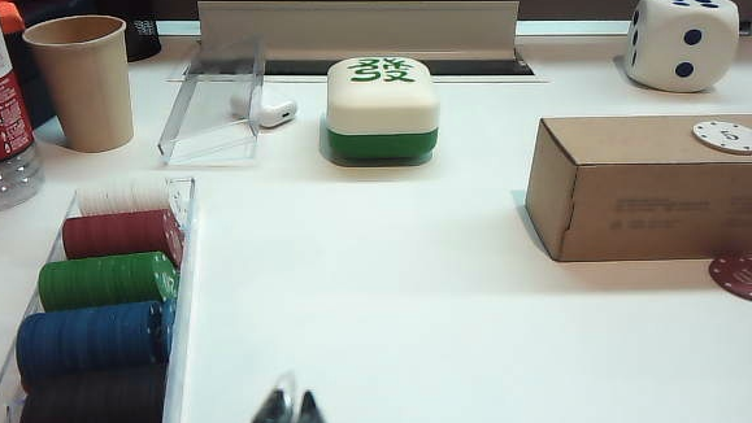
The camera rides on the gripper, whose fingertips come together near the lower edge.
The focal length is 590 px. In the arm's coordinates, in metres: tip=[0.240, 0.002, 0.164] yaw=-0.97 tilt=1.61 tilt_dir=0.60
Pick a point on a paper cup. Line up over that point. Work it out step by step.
Paper cup: pixel (78, 51)
Where the gripper would land: below the image
Gap right in the image: about -0.191 m
Gap up in the image: about 0.356 m
Image right, in the arm's axes = (cos(yaw), sin(yaw)) = (cos(-0.97), sin(-0.97)) = (0.565, -0.825)
Image up, in the arm's axes = (-sin(yaw), cos(yaw)) = (0.825, 0.565)
Move = gap right * image right + gap up * image up = -0.191 * (0.565, -0.825) + 0.356 * (0.825, 0.565) = (0.186, 0.359) m
Goal = tip + move = (0.240, 0.002) + (0.186, 0.359) = (0.426, 0.361) m
Distance to move = sqrt(0.186^2 + 0.359^2) = 0.404 m
Lined up already (within 0.02 m)? 0.404 >= 0.02, so no
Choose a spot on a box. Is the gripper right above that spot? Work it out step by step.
Box: pixel (624, 187)
Where the gripper would land: below the image
Gap right in the image: about 0.160 m
Gap up in the image: about 0.230 m
Image right, in the arm's axes = (cos(yaw), sin(yaw)) = (cos(-0.97), sin(-0.97)) = (0.565, -0.825)
Image up, in the arm's axes = (-sin(yaw), cos(yaw)) = (0.825, 0.565)
Move = gap right * image right + gap up * image up = 0.160 * (0.565, -0.825) + 0.230 * (0.825, 0.565) = (0.280, -0.002) m
Goal = tip + move = (0.240, 0.002) + (0.280, -0.002) = (0.520, 0.000) m
Distance to move = sqrt(0.280^2 + (-0.002)^2) = 0.280 m
Lined up (within 0.02 m)? 0.280 >= 0.02, so no
